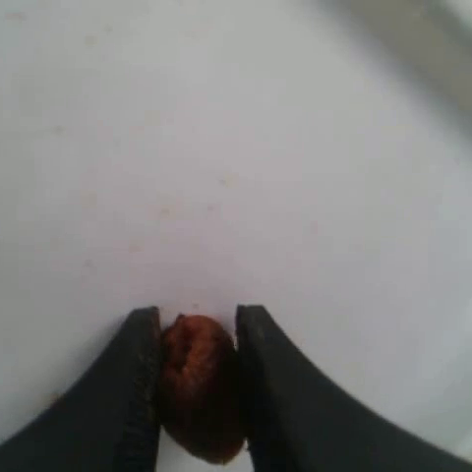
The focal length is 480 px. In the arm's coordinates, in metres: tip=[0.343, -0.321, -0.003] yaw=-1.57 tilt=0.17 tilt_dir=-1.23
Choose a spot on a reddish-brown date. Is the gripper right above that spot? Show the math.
Reddish-brown date: pixel (197, 390)
Where the gripper would land: (196, 343)
Error right in the picture ≈ -0.003 m
Error up in the picture ≈ 0.001 m
Picture right, in the arm's axes = (cos(yaw), sin(yaw)) = (cos(-1.57), sin(-1.57)) = (0.001, -1.000)
Picture up, in the arm's axes = (-sin(yaw), cos(yaw)) = (1.000, 0.001)
Move = error right × picture right + error up × picture up = -0.003 × (0.001, -1.000) + 0.001 × (1.000, 0.001) = (0.001, 0.003) m
Target = tip + move = (0.343, -0.321) + (0.001, 0.003) = (0.344, -0.318) m
Length of the move = √(0.001² + 0.003²) = 0.003 m
Lined up (within 0.02 m)? 0.003 < 0.02, so yes
